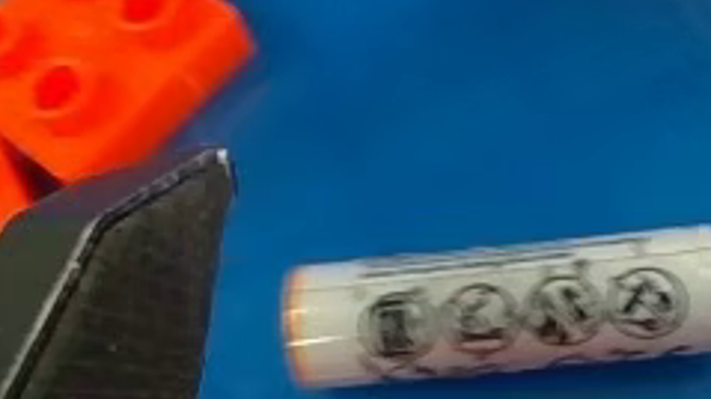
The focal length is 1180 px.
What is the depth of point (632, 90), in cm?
15.4
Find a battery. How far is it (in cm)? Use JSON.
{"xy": [635, 293], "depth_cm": 12.7}
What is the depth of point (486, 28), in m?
0.163
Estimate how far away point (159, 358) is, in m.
0.081
